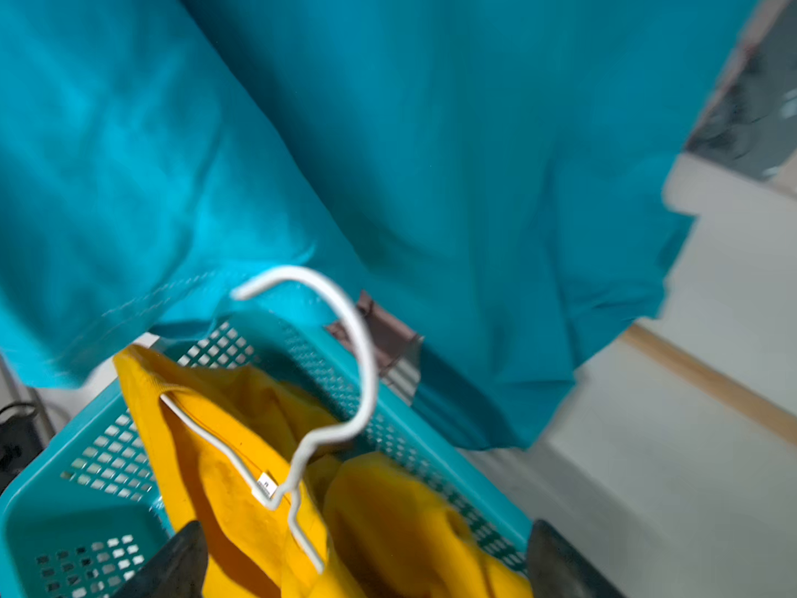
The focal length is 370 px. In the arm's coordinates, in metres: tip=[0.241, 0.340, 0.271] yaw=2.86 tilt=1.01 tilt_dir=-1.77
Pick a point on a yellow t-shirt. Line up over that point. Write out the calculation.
Yellow t-shirt: at (411, 597)
Spot straight below the gripper: (397, 554)
Offset right in the image ≈ 0.007 m
Offset up in the image ≈ -0.020 m
Image right, in the arm's axes = (cos(yaw), sin(yaw)) = (cos(2.86), sin(2.86)) = (-0.961, 0.278)
Image up, in the arm's axes = (-sin(yaw), cos(yaw)) = (-0.278, -0.961)
Move = offset right × image right + offset up × image up = 0.007 × (-0.961, 0.278) + (-0.020) × (-0.278, -0.961) = (-0.001, 0.021) m
Goal = tip + move = (0.241, 0.340) + (-0.001, 0.021) = (0.240, 0.361) m
Length of the move = √((-0.001)² + 0.021²) = 0.021 m
Lined up before the move (within 0.02 m)? 0.021 ≥ 0.02, so no
